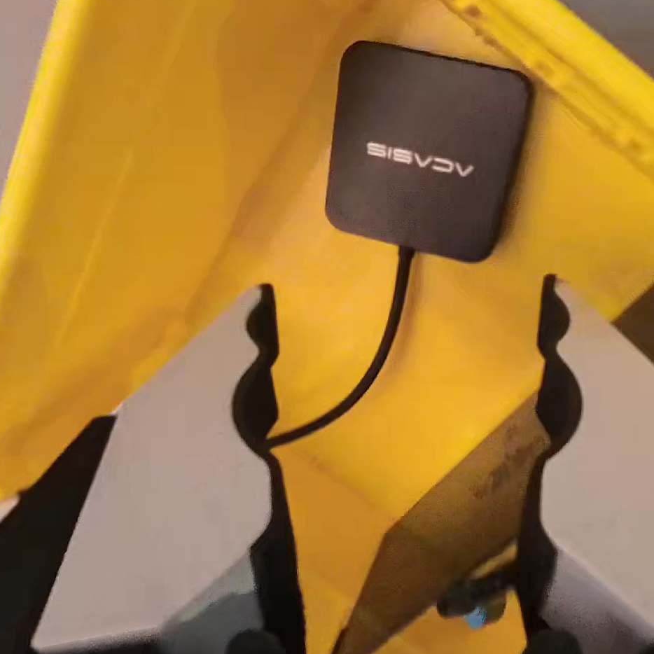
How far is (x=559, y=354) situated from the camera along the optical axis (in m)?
0.097

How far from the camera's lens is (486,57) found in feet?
0.568

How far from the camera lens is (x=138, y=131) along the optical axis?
14.5 centimetres

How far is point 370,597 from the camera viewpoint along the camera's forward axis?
8.55 inches

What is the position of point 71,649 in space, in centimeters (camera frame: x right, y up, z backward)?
(-2.6, -3.4, -6.3)

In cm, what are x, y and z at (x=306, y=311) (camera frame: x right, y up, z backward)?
(-0.6, 0.6, -23.7)

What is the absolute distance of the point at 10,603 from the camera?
69 mm

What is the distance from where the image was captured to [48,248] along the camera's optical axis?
149 millimetres

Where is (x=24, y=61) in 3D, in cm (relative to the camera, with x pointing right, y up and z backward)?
(-11.3, 10.2, -24.2)

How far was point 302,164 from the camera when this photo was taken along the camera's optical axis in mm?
213

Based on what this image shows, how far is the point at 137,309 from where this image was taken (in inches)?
8.43

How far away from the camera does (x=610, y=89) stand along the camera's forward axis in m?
0.081
